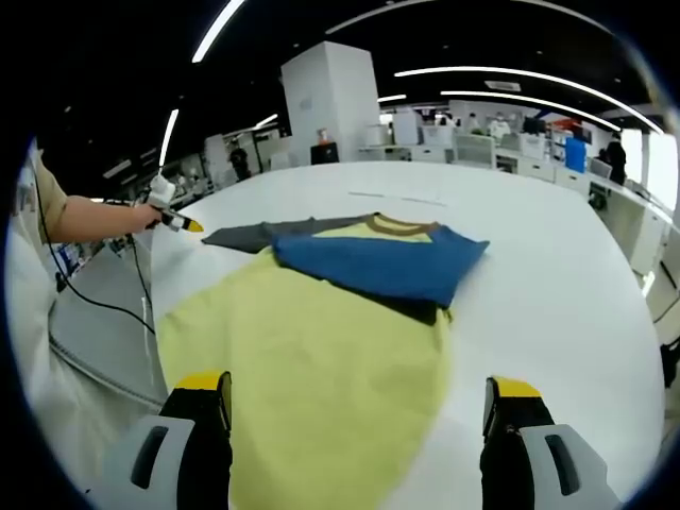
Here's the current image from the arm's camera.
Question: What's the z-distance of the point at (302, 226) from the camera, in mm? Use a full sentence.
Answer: By my estimate, the point at (302, 226) is 438 mm from the camera.

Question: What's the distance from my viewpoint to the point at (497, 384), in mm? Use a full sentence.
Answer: Measured from the camera, the point at (497, 384) is 79 mm away.

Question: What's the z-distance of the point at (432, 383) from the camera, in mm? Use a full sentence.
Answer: The distance from the camera to the point at (432, 383) is 139 mm.

